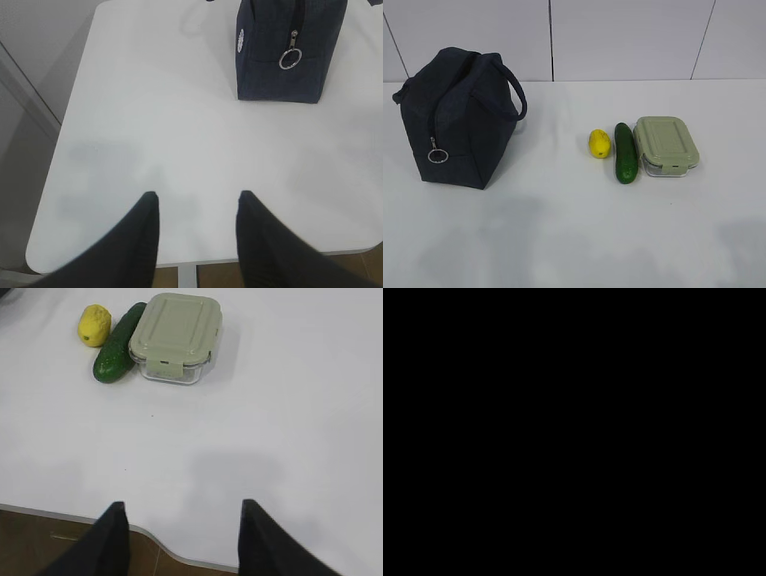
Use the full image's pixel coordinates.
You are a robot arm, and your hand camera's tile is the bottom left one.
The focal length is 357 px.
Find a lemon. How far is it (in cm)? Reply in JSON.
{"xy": [95, 324], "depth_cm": 49.9}
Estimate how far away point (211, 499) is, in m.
0.383
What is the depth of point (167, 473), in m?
0.403
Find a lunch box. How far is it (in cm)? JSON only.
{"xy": [174, 336], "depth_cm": 45.0}
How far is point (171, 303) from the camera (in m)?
0.489
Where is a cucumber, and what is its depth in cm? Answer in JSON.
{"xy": [117, 352], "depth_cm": 46.9}
